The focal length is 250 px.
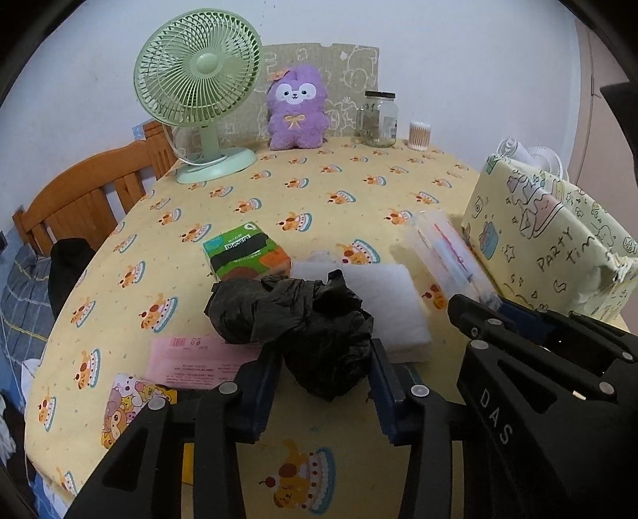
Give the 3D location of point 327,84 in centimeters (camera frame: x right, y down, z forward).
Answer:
(1.5, -49.6, 48.1)

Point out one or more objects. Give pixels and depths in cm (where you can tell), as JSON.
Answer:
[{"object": "glass jar", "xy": [378, 119]}, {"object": "tabletop", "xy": [319, 188], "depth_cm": 32.4}, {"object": "green fan", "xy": [198, 76]}, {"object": "black plastic bag", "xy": [303, 331], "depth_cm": 10.6}]

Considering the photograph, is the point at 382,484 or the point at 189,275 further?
the point at 189,275

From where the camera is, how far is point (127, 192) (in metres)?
0.528

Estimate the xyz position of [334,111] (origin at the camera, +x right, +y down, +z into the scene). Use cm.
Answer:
(3.3, -43.9, 53.7)

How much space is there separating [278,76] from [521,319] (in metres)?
0.629

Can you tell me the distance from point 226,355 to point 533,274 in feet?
0.706

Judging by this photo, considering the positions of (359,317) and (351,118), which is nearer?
(359,317)

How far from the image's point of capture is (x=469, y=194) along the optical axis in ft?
1.058

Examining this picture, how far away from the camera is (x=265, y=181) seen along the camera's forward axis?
35.5 cm

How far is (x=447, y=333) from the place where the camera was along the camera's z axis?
0.153m

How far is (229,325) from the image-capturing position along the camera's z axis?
0.120 metres

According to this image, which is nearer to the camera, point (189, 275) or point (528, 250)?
point (528, 250)

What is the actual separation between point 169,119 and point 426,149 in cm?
56.9

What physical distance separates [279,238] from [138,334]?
0.158m

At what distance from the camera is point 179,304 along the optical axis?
0.579 feet

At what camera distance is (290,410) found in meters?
0.120

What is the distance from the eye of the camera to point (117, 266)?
0.217 meters
